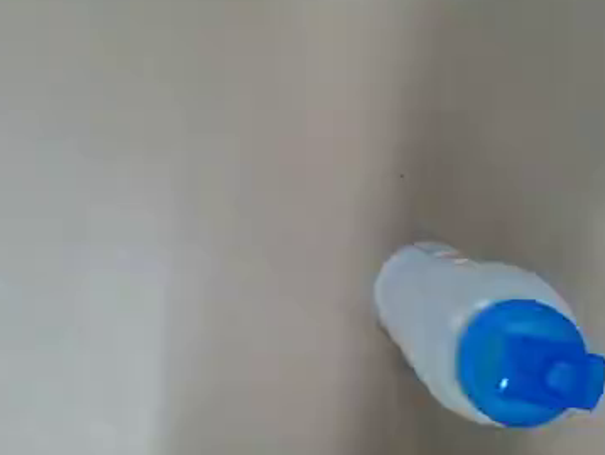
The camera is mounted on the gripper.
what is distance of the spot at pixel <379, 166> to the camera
about 54.7cm
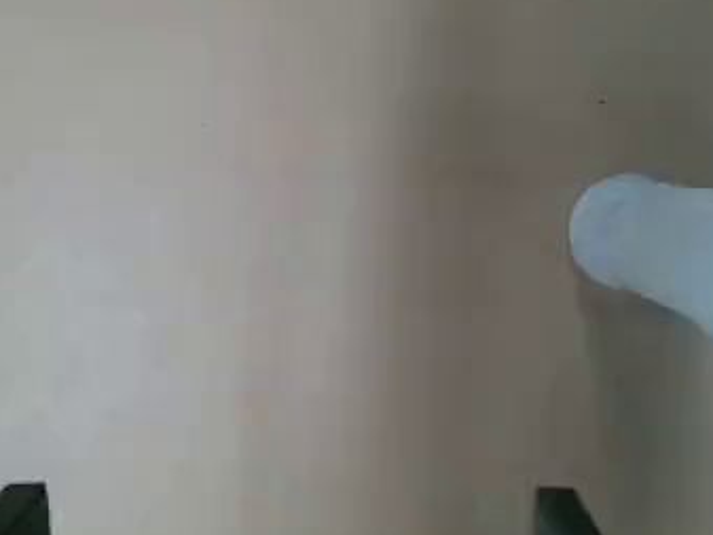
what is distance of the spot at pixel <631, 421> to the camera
about 66.5cm
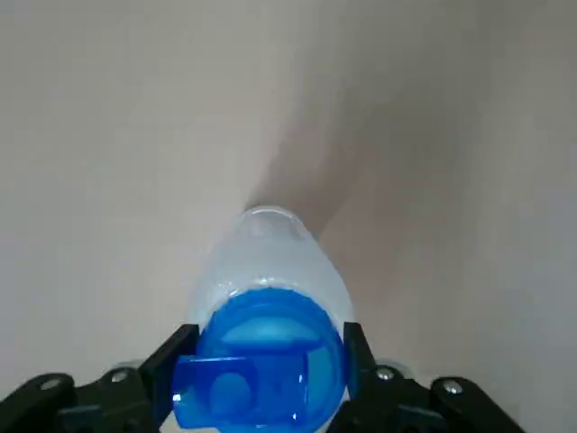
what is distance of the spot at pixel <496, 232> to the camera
about 34.2cm
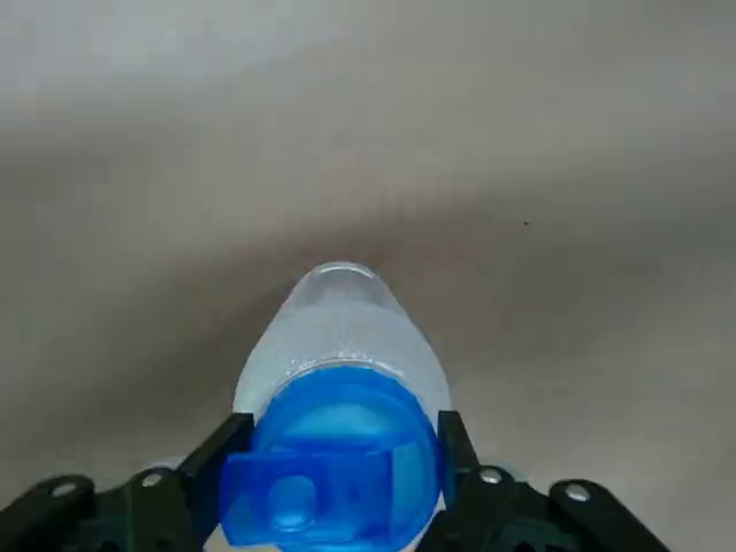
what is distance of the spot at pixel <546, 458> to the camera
about 45.5cm
